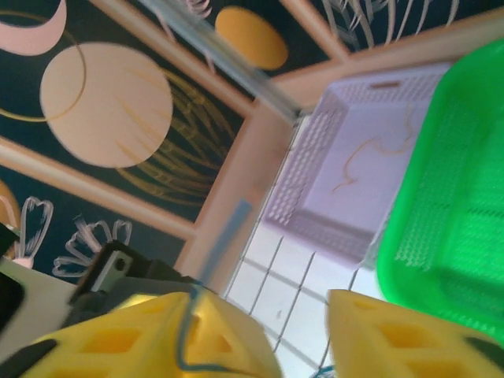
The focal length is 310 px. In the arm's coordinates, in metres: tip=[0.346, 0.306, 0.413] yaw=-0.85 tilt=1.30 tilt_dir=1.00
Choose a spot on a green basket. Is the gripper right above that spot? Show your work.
Green basket: at (439, 263)
Going straight down, the gripper lands: below the image
Gap right in the image ≈ -0.028 m
Gap up in the image ≈ 0.170 m
Image right, in the arm's axes = (cos(yaw), sin(yaw)) = (cos(-0.85), sin(-0.85)) = (0.660, -0.751)
Image up, in the arm's axes = (-sin(yaw), cos(yaw)) = (0.751, 0.660)
Move = gap right * image right + gap up * image up = -0.028 * (0.660, -0.751) + 0.170 * (0.751, 0.660) = (0.109, 0.133) m
Target = tip + move = (0.346, 0.306) + (0.109, 0.133) = (0.455, 0.439) m
Length of the move = sqrt(0.109^2 + 0.133^2) = 0.172 m
Lined up (within 0.02 m)? 0.172 >= 0.02, so no
